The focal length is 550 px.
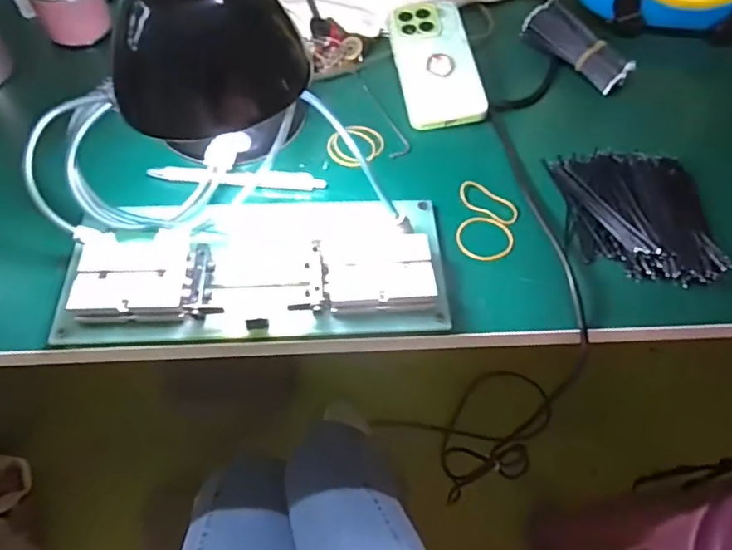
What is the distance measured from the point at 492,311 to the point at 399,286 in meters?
0.079

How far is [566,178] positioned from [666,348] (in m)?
0.971

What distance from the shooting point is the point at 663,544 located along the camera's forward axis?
2.185ft

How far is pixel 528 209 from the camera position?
0.469 m

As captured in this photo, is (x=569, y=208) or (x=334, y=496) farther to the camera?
(x=334, y=496)

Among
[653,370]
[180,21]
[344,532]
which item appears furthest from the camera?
[653,370]

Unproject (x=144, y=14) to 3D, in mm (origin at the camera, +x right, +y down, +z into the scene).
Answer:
(-111, -130, 275)

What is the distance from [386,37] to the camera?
56.9 cm

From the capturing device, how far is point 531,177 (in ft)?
1.612

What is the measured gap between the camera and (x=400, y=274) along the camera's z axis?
0.396 metres

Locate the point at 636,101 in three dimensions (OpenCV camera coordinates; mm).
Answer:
(356, -228, 725)

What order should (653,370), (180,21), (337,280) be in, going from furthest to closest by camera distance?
(653,370) → (337,280) → (180,21)

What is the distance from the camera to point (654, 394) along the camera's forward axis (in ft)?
4.113

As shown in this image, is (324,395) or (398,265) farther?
(324,395)

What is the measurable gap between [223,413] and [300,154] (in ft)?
2.371

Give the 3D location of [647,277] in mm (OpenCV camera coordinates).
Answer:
(221, 2, 432)

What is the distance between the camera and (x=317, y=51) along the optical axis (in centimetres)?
53.8

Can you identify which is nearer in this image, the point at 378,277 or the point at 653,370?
the point at 378,277

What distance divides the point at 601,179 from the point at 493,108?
124mm

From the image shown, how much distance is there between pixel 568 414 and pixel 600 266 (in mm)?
881

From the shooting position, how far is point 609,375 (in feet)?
4.103

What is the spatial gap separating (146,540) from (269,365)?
0.383m

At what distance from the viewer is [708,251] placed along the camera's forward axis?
442mm
